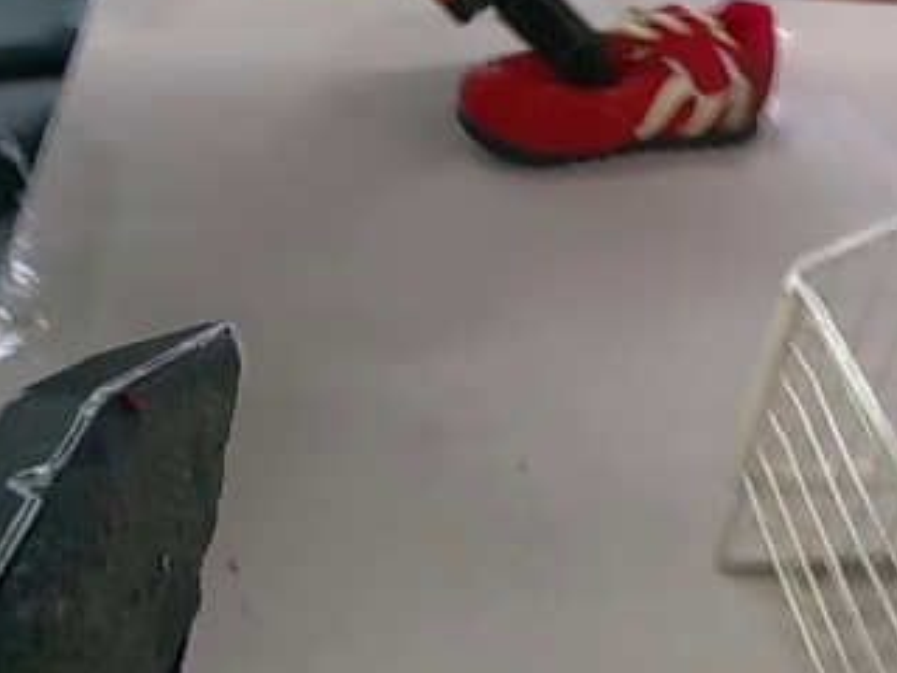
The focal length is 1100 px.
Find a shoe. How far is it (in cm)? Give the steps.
Position in the image: (696, 74)
Edge pixels: (459, 102), (771, 68)
Span in the image = sqrt((771 - 459)**2 + (102 - 68)**2) = 314 px
Real span ~ 14.8 cm
Depth = focal length * real span / span in the image = 1100 * 14.8 / 314 = 51.8 cm
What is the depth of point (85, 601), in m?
0.070
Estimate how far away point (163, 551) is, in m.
0.083
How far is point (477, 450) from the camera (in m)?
0.346
